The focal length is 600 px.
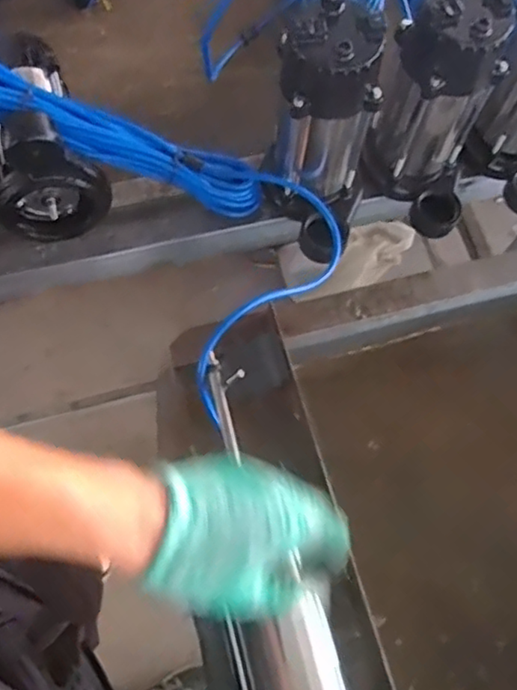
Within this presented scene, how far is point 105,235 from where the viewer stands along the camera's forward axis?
709mm

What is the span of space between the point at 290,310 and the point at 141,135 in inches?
9.69

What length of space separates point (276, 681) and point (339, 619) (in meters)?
0.095

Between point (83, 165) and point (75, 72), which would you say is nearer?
point (83, 165)

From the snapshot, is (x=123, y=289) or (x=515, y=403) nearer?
(x=515, y=403)

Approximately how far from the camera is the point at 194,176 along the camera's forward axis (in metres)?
0.668

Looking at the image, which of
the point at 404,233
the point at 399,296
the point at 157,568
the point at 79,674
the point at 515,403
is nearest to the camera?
the point at 157,568

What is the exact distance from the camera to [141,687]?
1.184 metres

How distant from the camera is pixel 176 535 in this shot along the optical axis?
0.350 metres

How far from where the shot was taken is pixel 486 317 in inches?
31.58

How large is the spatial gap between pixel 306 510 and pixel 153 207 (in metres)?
0.462

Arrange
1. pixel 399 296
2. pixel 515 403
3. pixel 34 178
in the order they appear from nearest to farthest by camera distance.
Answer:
pixel 34 178 < pixel 399 296 < pixel 515 403

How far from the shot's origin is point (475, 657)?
685mm

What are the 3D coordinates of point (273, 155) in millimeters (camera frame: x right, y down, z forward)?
(18, -222, 696)

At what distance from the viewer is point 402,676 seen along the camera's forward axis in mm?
650

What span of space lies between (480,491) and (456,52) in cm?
50.9

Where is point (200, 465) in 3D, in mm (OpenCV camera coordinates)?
(-38, 80, 396)

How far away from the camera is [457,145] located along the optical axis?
67.1 centimetres

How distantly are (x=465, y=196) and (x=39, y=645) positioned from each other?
0.670m

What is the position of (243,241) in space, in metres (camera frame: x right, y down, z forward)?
(-0.019, -0.129, 0.742)

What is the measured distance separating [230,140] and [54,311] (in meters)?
0.817

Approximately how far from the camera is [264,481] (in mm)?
396

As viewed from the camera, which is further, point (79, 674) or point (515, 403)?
point (515, 403)
